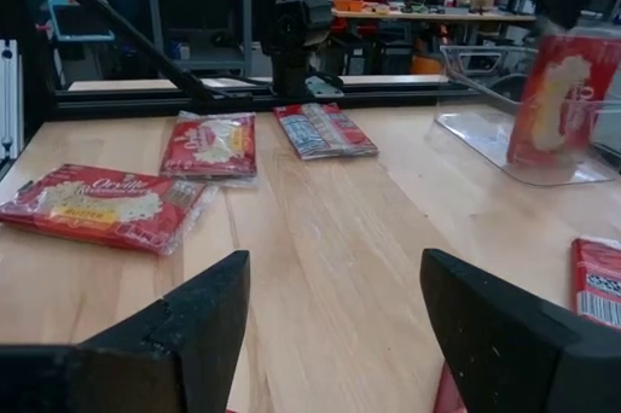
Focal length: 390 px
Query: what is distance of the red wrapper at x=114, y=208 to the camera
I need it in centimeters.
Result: Approx. 34.4 cm
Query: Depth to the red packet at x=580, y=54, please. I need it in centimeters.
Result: Approx. 39.5 cm
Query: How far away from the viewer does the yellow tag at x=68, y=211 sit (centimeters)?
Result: Approx. 33.5 cm
